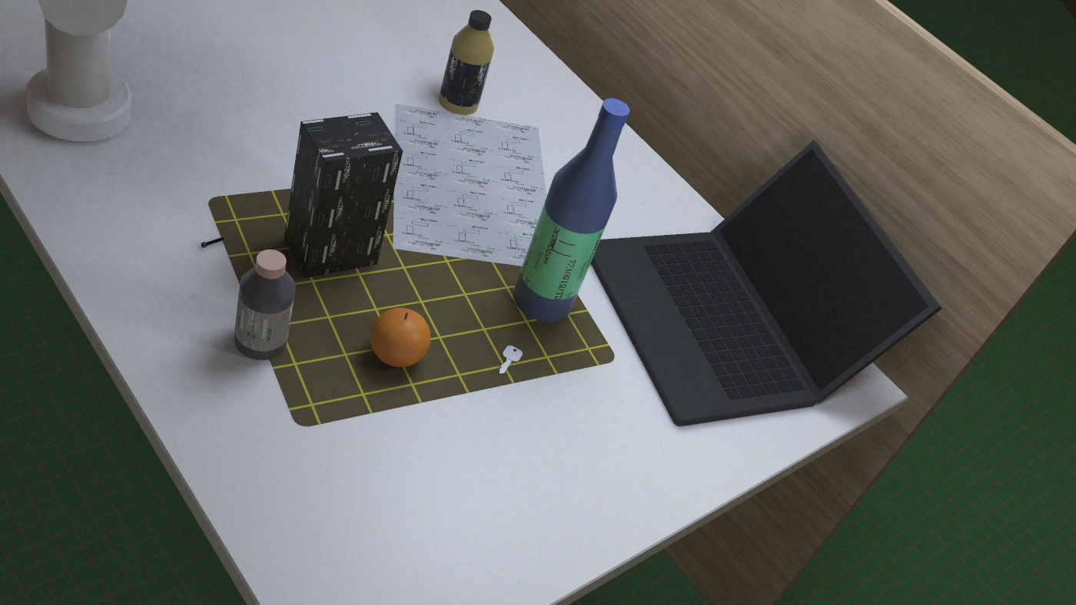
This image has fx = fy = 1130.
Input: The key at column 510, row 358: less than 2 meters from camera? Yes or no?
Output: yes
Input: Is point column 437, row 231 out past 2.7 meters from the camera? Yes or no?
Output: no
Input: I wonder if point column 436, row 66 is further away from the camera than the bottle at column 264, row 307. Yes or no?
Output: yes
